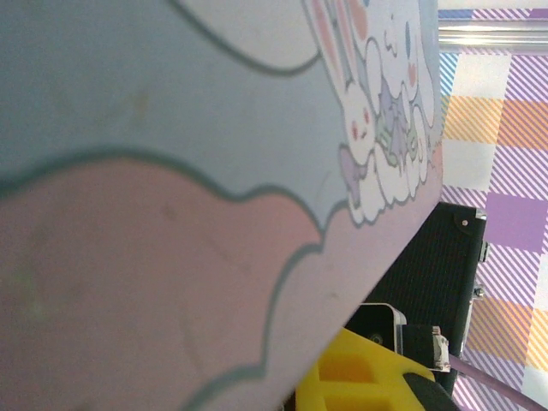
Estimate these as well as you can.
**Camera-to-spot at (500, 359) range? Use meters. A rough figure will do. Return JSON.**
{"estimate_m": 0.53}

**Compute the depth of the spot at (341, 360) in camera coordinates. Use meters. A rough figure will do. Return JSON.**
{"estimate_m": 0.07}

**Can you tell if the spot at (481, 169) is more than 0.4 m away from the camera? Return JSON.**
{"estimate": true}

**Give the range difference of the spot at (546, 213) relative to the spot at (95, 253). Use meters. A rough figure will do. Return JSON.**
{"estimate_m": 0.51}

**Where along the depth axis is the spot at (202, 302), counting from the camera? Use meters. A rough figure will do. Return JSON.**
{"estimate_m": 0.05}

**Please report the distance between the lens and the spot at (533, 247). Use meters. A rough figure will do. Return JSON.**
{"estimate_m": 0.55}

